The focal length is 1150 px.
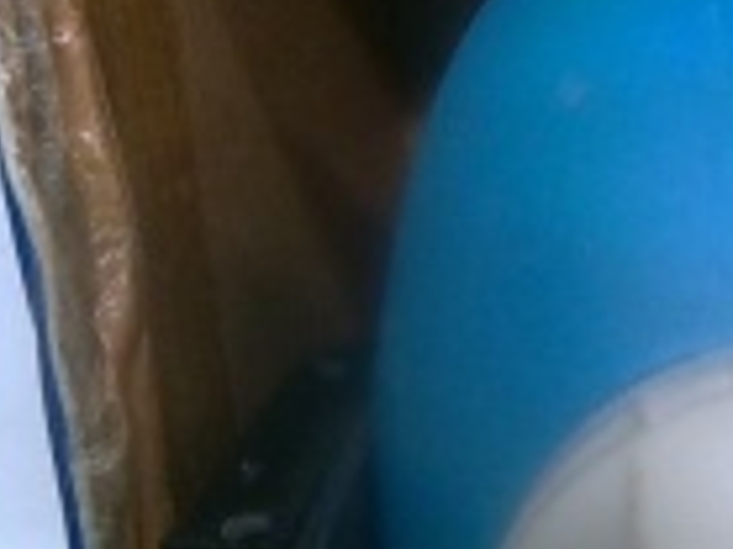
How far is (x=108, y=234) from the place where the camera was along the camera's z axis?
3.32 inches

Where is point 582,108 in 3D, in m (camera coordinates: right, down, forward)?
(0.015, -0.011, 0.076)

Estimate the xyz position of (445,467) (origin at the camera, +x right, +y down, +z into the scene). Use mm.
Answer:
(5, 13, 76)

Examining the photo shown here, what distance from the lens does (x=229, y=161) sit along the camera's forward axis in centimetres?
11.6

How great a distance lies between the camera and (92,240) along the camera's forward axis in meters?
0.083

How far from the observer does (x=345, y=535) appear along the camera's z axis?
0.257 feet

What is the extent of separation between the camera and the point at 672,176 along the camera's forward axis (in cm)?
7.1

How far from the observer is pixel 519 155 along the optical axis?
0.256 feet

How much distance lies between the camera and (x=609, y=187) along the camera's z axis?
0.238 ft

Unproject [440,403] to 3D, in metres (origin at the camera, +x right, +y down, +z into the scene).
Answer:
(0.005, 0.009, 0.077)

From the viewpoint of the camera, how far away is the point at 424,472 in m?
0.078

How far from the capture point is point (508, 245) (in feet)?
0.248
